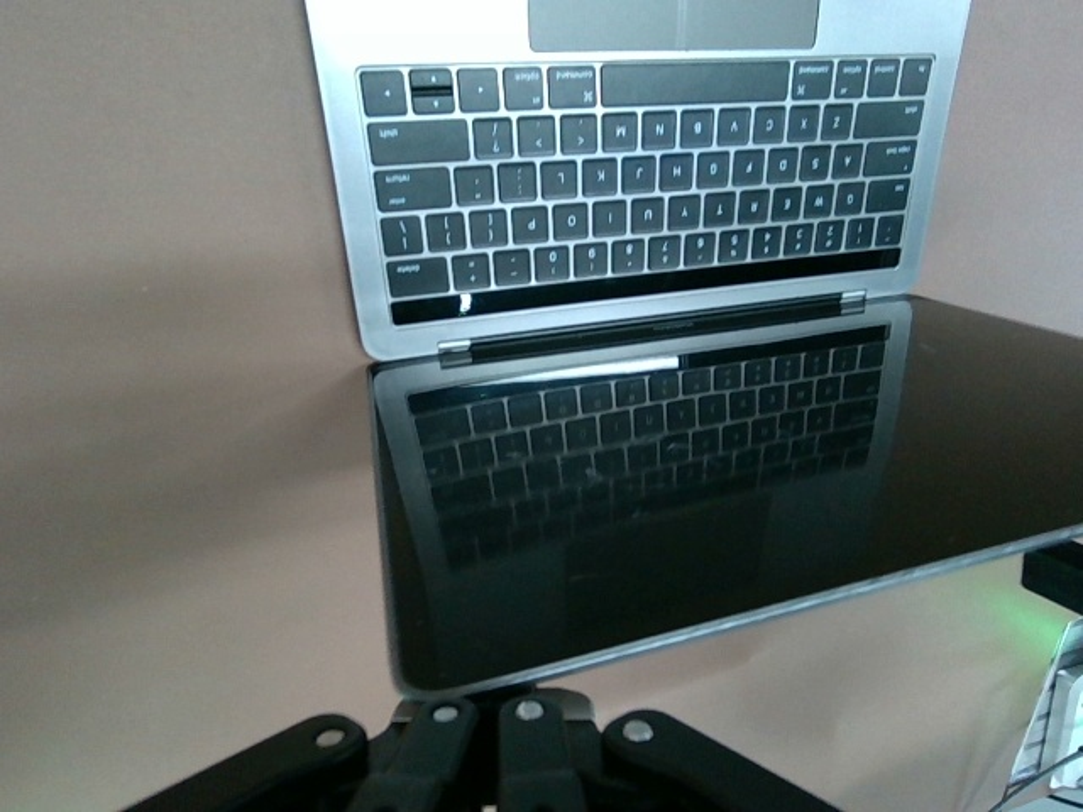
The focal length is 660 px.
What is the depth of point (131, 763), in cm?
35.2
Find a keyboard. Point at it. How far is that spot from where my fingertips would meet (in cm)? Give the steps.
Where the fingertips would meet: pixel (505, 661), depth ≈ 16.4 cm
Keyboard: pixel (593, 181), depth ≈ 29.4 cm
Forward = object depth - fingertip depth = 29.4 - 16.4 = 13.0 cm
Right of the fingertips ≈ 3.1 cm
Down from the fingertips ≈ -16.6 cm
Total distance = √(forward² + right² + down²) = √(13.0² + 3.1² + (-16.6)²) = 21.3 cm
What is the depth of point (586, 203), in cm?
29.7
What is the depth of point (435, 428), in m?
0.232
